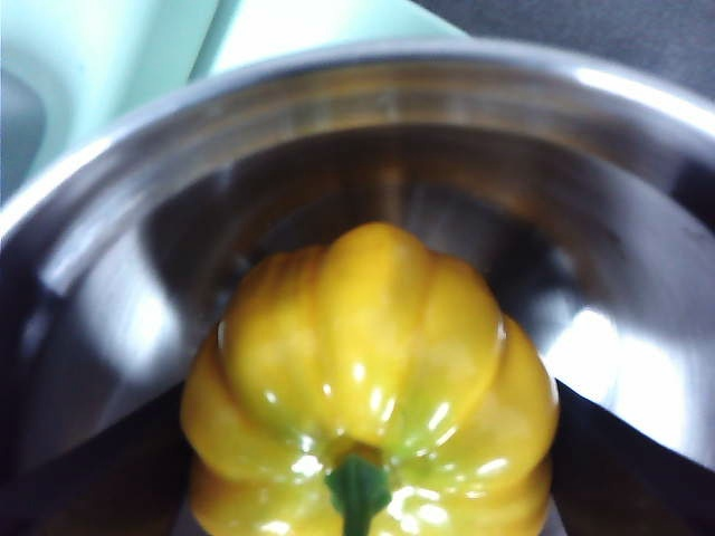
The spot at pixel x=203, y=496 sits 0.093m from the camera.
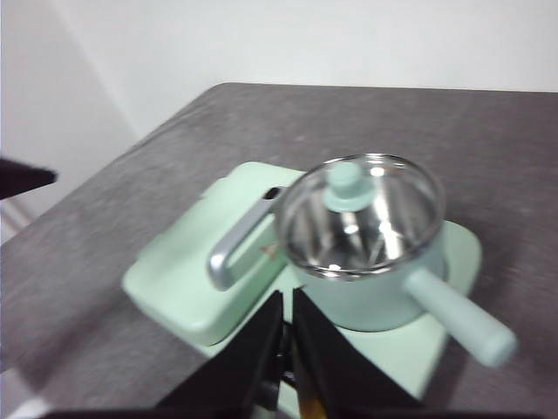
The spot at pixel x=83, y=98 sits 1.439m from the camera.
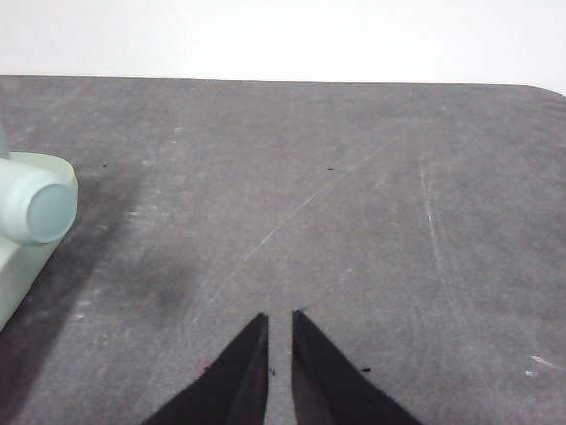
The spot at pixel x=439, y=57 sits 0.678m from the camera.
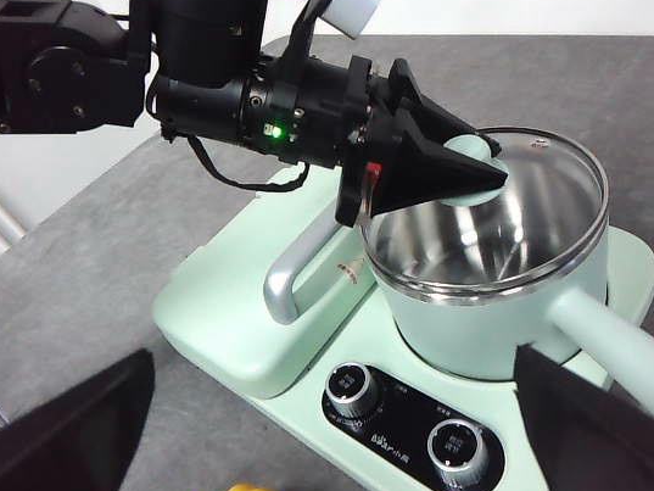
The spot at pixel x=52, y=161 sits 1.474m from the camera.
